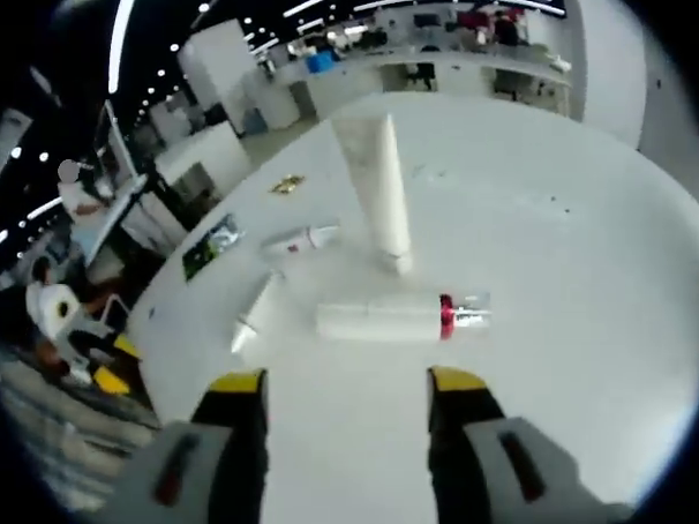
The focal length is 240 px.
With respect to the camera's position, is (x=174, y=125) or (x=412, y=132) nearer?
(x=412, y=132)

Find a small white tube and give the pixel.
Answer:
(301,239)

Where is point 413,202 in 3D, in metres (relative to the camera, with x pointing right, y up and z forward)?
(0.095, 0.088, 0.343)

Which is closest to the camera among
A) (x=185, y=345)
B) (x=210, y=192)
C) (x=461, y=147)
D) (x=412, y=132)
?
(x=185, y=345)

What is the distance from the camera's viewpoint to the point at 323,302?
27.8cm

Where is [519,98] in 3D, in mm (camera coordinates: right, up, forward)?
(2007, 1931, 1806)

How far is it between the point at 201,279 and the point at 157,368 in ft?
0.601

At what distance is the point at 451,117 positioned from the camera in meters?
0.521

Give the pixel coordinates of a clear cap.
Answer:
[473, 319]

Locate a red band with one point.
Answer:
(446, 317)

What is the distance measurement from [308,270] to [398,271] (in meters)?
0.118

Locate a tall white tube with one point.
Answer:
(381,191)

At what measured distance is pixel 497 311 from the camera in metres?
0.211

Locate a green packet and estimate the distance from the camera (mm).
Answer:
(210, 245), 429 mm

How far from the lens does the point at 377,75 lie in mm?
2027

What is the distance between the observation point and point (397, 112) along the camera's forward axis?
0.616 meters

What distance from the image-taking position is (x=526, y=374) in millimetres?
162

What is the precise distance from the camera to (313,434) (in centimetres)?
18.5

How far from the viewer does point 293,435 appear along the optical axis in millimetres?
187

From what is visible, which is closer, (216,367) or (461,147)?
(216,367)

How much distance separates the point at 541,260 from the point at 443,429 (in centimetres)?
26.2

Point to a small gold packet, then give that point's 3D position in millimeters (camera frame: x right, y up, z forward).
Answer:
[287,185], at (-130, 163, 482)

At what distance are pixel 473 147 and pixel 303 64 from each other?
3071mm
